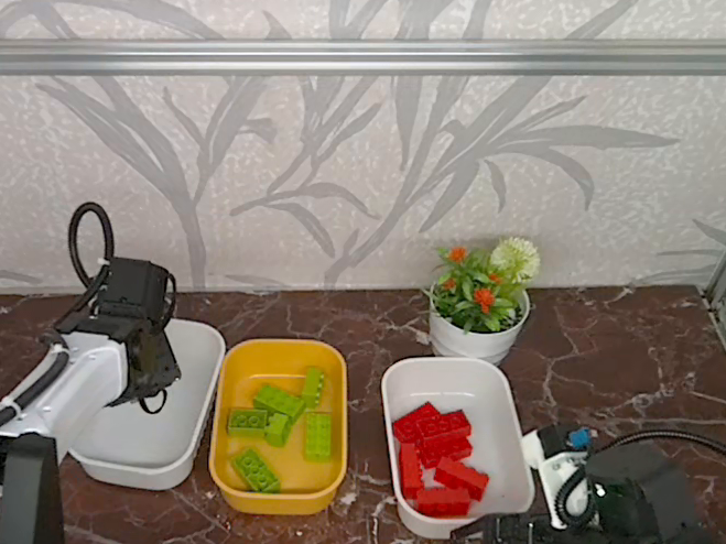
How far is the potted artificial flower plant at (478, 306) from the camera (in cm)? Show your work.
Opposite edges: (466, 359), (489, 252)
Physical size ≈ 14.3 cm
Size in pixels = √((489 - 466)² + (359 - 252)²) = 109 px
Focal length ≈ 810 px
Distance = focal length × physical size / size in pixels = 810 × 14.3 / 109 = 106.3 cm
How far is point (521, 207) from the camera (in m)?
1.16
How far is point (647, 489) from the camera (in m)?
0.58
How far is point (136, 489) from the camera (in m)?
1.01
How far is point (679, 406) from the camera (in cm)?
110.1
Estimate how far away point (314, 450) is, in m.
1.03
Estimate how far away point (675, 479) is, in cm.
58.1
